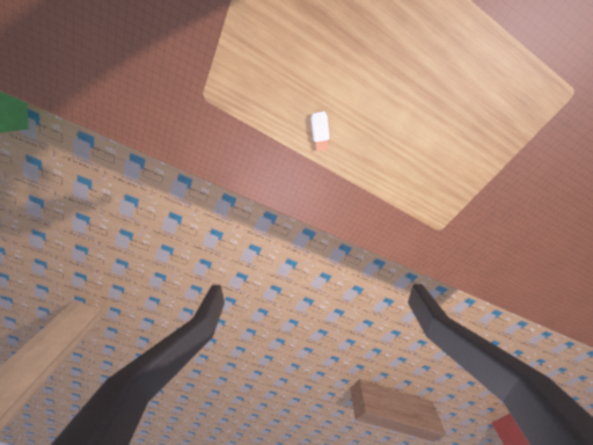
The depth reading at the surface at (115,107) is 35.4cm.
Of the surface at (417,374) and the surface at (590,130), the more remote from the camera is the surface at (417,374).
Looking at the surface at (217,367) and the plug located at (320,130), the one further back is the surface at (217,367).
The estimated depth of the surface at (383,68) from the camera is 32.1cm.
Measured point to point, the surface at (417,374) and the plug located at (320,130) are 215.8cm apart.
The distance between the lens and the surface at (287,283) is 141.0cm.
